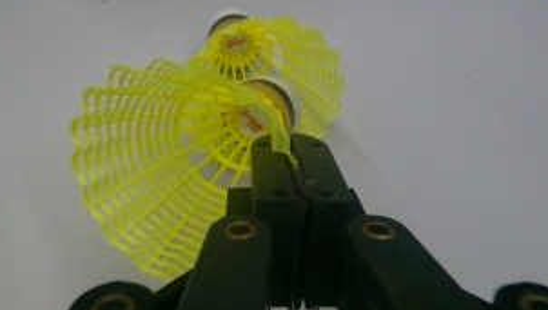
Prompt: What distance separates pixel (351,13) from the camera (centimeters)? No need to be exact. Return JSON.
Response: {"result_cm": 24}

Prompt: What distance separates pixel (463,263) from the camera (centimeters)? No need to be exact. Return JSON.
Response: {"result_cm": 16}

Prompt: What distance separates pixel (430,89) from the camera (centimeters)? No need to be exact. Return JSON.
Response: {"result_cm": 21}

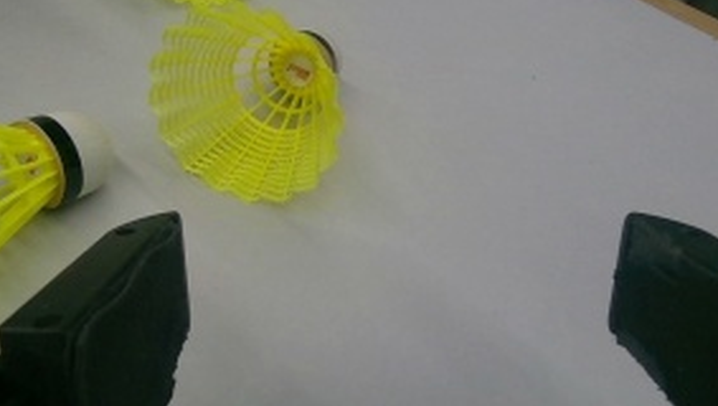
Prompt: What distance separates pixel (660,166) from the camera (centimeters)? No need to be exact. Return JSON.
Response: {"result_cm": 25}

Prompt: What distance separates pixel (270,1) from the camera (centimeters)? No need to be exact. Return JSON.
Response: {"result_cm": 28}

Prompt: What distance separates pixel (303,232) from the camera (centimeters)? No need to be exact. Return JSON.
Response: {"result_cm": 18}

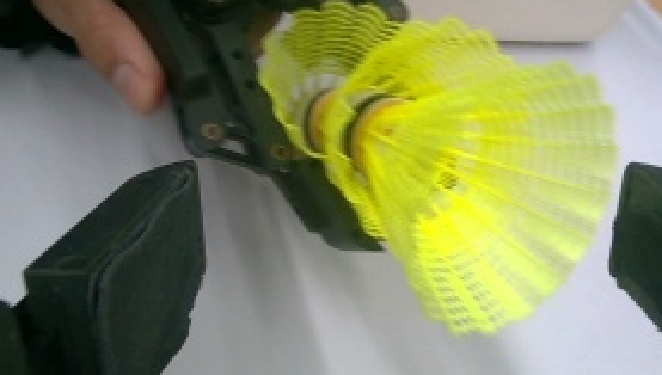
Prompt: What distance separates pixel (311,144) from the camera (centimeters)? No need to be exact. Return JSON.
Response: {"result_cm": 17}

Prompt: What distance separates pixel (639,96) from the camera (centimeters)? No need to be exact. Return JSON.
Response: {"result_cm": 36}

Prompt: What distance separates pixel (347,127) from the camera (centimeters)? No need to be exact. Return JSON.
Response: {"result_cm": 15}

